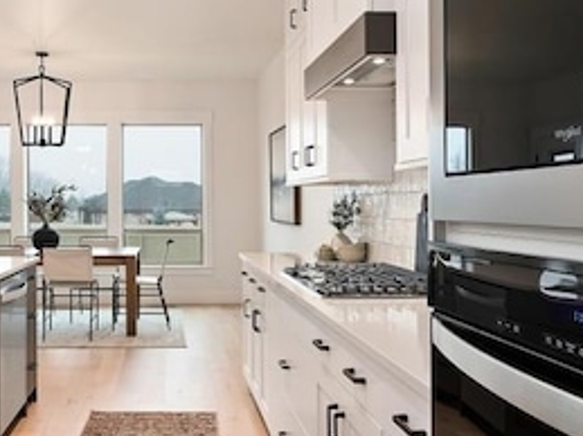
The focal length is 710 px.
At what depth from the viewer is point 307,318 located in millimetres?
2436

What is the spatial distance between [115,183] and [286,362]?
5.74 m

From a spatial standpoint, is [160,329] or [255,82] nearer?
[160,329]

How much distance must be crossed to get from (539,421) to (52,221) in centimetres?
690

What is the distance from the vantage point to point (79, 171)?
8094 millimetres

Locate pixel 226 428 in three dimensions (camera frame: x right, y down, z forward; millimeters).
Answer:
(-355, 1099, 3712)

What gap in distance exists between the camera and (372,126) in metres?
3.25

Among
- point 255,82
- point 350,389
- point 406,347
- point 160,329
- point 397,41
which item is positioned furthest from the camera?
point 255,82

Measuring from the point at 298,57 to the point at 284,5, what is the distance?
1215 millimetres

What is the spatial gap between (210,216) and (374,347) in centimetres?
691

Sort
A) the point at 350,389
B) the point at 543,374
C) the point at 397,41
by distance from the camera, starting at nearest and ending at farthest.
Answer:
the point at 543,374 → the point at 350,389 → the point at 397,41

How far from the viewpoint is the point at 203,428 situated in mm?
3696

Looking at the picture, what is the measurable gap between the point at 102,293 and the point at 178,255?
40.1 inches

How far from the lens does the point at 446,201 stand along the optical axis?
105cm

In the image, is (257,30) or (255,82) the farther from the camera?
(255,82)

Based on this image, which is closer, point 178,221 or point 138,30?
point 138,30

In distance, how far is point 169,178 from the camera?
838 cm

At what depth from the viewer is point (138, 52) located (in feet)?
21.6

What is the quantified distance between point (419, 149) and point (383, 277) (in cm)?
70

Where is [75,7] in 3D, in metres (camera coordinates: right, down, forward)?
(-1.58, -1.54, 4.98)

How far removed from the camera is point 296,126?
406 cm

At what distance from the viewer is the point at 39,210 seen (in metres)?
6.83

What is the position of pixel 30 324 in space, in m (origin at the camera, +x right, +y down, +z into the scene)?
(-1.50, 0.61, 3.88)
